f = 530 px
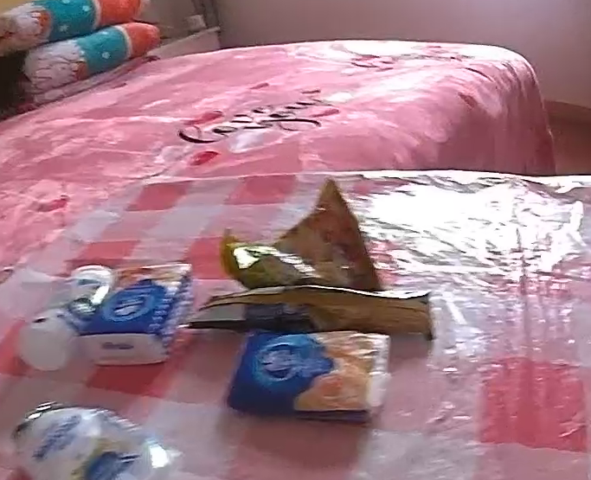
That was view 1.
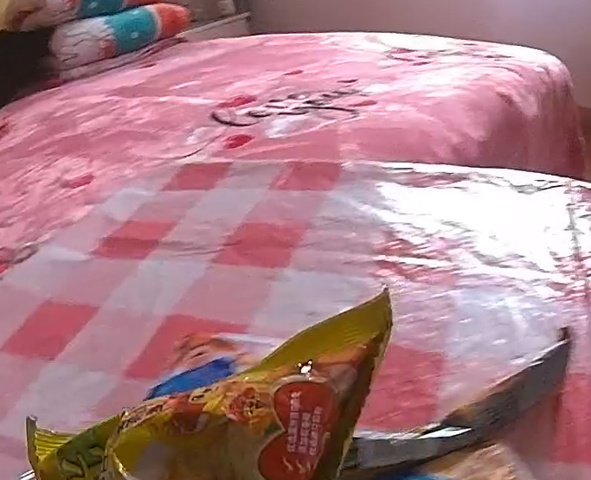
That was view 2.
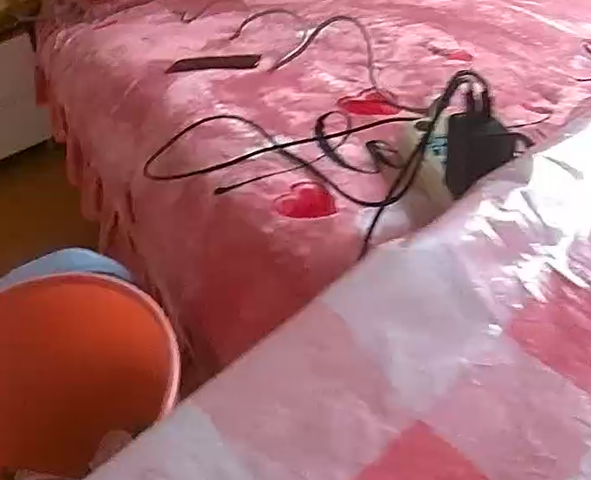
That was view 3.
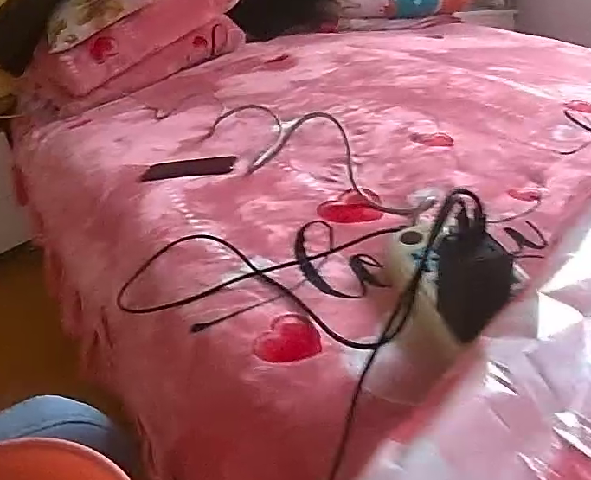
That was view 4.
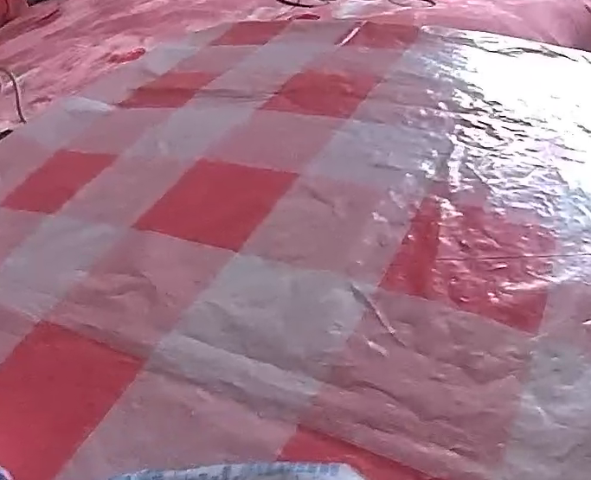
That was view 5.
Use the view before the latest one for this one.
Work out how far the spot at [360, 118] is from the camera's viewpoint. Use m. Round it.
0.9

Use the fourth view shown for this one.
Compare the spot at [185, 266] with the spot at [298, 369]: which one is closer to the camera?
spot at [298, 369]

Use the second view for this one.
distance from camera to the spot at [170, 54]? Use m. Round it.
1.9

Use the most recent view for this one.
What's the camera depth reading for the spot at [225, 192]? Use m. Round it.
0.2

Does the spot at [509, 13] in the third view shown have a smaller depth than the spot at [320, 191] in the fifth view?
nope

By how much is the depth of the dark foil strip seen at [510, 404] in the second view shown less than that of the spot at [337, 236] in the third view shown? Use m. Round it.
0.2

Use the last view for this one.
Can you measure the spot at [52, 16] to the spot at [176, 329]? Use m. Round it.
1.5

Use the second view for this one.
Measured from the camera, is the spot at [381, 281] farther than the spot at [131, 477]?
yep

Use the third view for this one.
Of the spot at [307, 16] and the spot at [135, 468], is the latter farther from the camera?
nope

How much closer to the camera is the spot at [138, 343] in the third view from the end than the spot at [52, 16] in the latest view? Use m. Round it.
1.0

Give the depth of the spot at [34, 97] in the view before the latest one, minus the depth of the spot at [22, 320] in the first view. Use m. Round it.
1.1

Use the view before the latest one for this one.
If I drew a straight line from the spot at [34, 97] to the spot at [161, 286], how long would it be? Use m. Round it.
1.3

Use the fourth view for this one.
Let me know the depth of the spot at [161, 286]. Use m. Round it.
0.5

